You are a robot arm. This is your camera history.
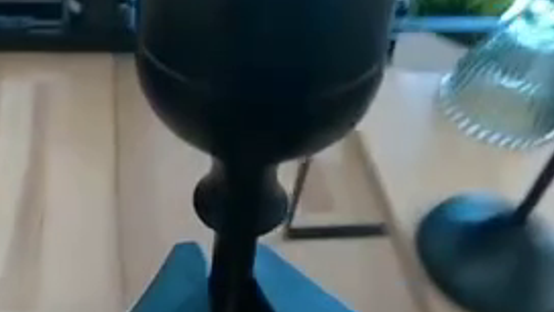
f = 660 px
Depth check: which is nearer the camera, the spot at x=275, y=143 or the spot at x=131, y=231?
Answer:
The spot at x=275, y=143.
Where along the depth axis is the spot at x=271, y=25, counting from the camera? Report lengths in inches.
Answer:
Close to 2.8 inches.
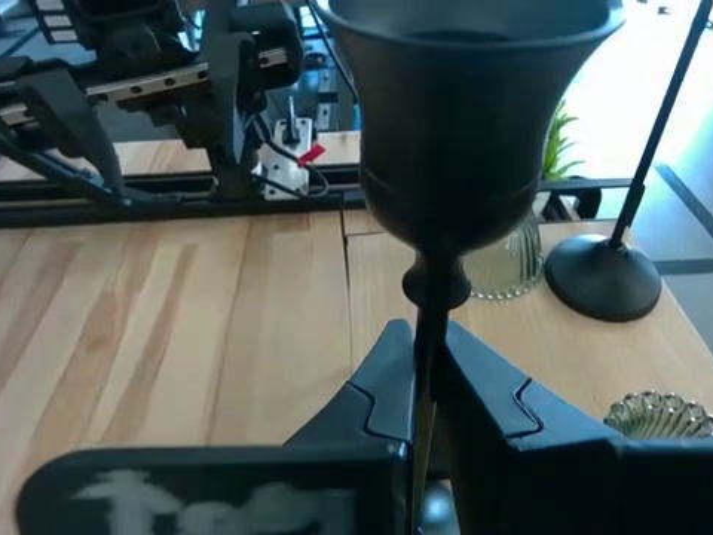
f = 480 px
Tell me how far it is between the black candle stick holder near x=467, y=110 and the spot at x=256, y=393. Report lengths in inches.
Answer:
About 15.2 inches, straight-line.
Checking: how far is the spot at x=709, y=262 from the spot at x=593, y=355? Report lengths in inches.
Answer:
Looks like 69.6 inches.
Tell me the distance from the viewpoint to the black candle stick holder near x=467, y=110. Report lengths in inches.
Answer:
About 2.6 inches from the camera.
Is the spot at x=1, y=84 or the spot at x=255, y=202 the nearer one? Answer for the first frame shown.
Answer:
I'd say the spot at x=255, y=202.
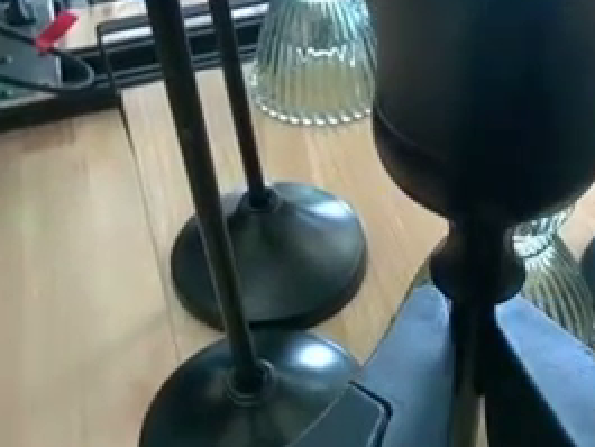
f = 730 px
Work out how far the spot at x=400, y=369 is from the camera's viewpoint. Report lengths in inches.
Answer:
Depth: 3.1 inches.
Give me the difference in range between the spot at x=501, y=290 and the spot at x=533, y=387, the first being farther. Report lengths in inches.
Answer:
Looks like 0.8 inches.
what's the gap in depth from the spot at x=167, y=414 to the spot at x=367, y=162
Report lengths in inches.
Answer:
3.7 inches.
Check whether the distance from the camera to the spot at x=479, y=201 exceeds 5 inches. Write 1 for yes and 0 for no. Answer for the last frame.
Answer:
0
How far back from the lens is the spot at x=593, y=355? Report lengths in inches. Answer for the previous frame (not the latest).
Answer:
The spot at x=593, y=355 sits about 10.0 inches away.
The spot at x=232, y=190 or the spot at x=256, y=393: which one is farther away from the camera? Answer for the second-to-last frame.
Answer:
I think the spot at x=232, y=190.
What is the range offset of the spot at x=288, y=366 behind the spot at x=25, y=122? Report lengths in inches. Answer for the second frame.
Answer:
Estimated 5.6 inches.
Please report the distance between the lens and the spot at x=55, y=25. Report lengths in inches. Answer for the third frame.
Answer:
Its depth is about 23.5 inches.
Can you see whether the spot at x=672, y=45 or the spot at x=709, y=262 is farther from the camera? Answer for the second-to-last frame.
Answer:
the spot at x=672, y=45
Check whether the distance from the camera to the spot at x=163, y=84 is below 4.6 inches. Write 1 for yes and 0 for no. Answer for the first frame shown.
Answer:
1
